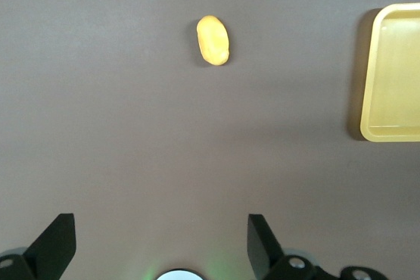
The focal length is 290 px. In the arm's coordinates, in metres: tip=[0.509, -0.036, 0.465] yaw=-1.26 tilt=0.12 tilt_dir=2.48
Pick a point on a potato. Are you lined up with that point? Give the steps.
Potato: pixel (214, 41)
Where the gripper would land: (196, 118)
Gap right in the image ≈ 0.037 m
Gap up in the image ≈ 0.150 m
Image right, in the arm's axes = (cos(yaw), sin(yaw)) = (cos(-1.26), sin(-1.26)) = (0.306, -0.952)
Image up, in the arm's axes = (-sin(yaw), cos(yaw)) = (0.952, 0.306)
Move = gap right × image right + gap up × image up = 0.037 × (0.306, -0.952) + 0.150 × (0.952, 0.306) = (0.154, 0.011) m
New position = tip + move = (0.509, -0.036) + (0.154, 0.011) = (0.663, -0.025) m
Distance to move = √(0.154² + 0.011²) = 0.154 m
Lined up (within 0.02 m)? 0.154 ≥ 0.02, so no
